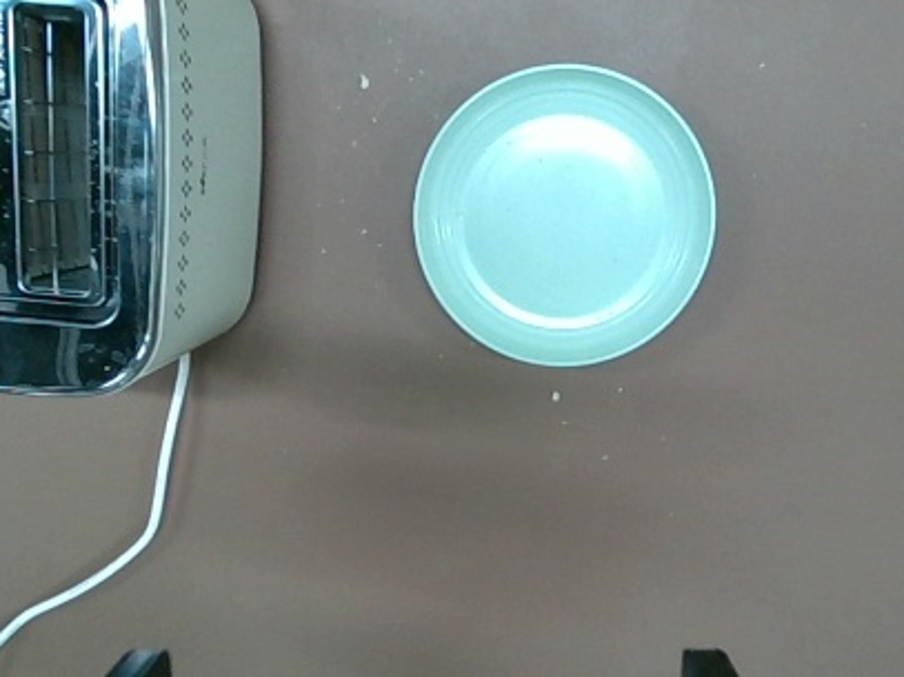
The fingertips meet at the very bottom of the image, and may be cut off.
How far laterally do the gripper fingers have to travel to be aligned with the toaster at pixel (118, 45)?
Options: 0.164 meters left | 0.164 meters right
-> 0.164 meters left
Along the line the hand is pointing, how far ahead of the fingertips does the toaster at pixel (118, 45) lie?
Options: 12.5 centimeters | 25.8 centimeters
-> 25.8 centimeters
